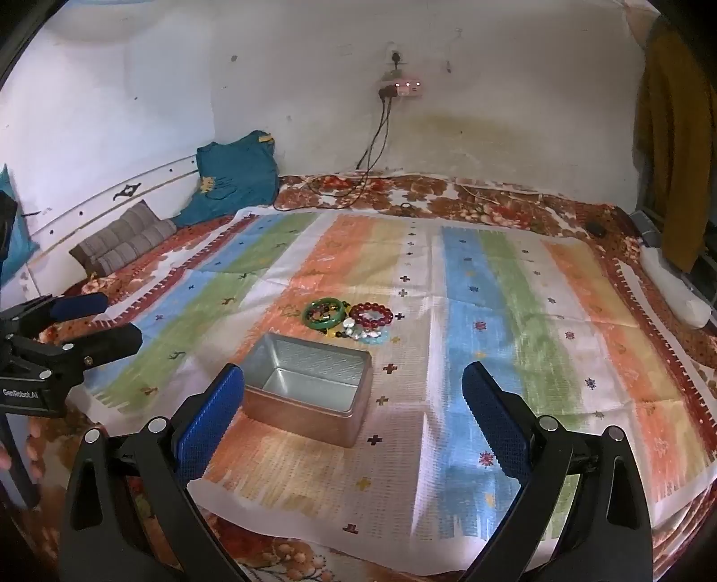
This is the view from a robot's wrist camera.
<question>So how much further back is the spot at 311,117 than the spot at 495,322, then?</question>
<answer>23.6 inches</answer>
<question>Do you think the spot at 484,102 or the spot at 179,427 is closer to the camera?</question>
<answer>the spot at 179,427</answer>
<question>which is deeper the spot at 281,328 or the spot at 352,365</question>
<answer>the spot at 281,328</answer>
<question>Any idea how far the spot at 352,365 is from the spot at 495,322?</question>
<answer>10.5 inches</answer>
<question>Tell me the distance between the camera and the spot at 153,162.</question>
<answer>33.2 inches</answer>
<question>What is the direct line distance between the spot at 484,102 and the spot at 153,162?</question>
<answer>54.4 inches</answer>
